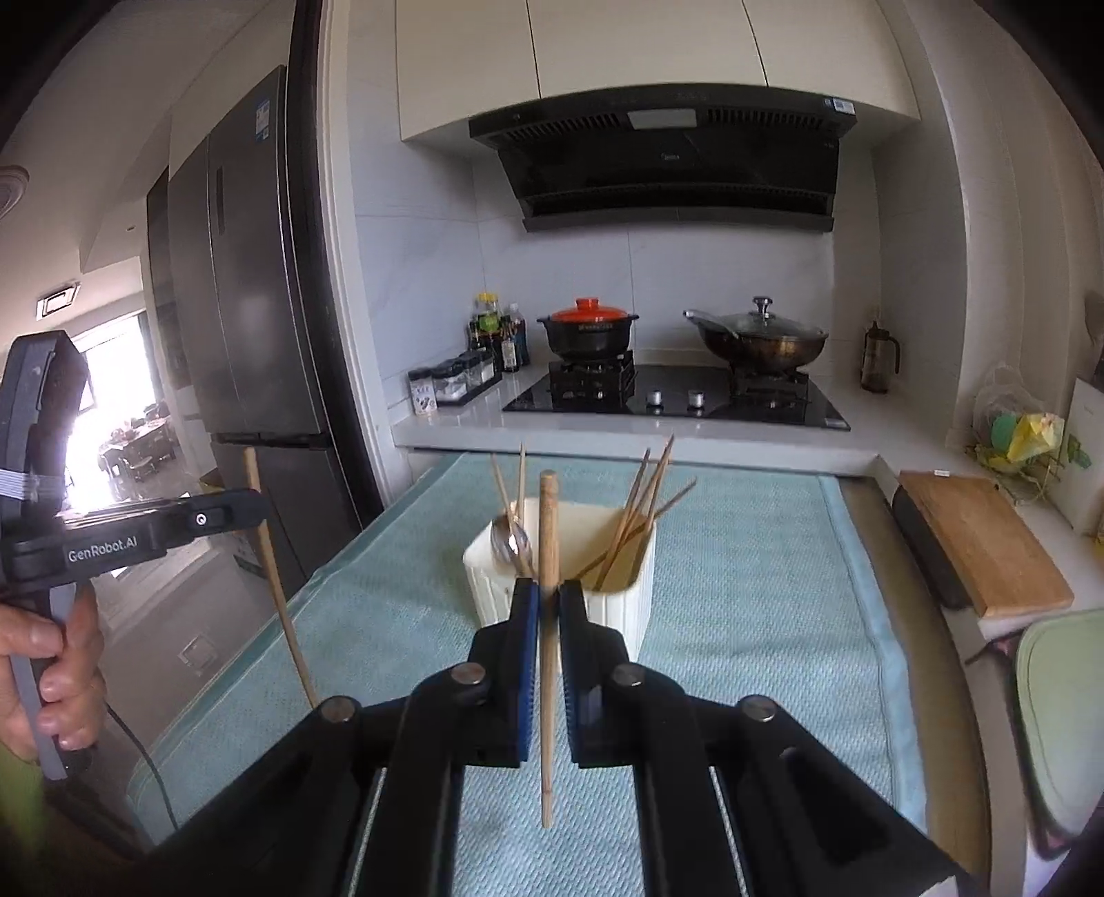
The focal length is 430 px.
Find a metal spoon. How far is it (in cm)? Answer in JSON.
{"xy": [509, 541], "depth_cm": 43.1}
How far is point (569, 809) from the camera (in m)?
0.27
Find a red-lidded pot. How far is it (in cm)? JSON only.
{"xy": [588, 330], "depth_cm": 94.3}
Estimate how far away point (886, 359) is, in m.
0.85
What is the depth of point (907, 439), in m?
0.63
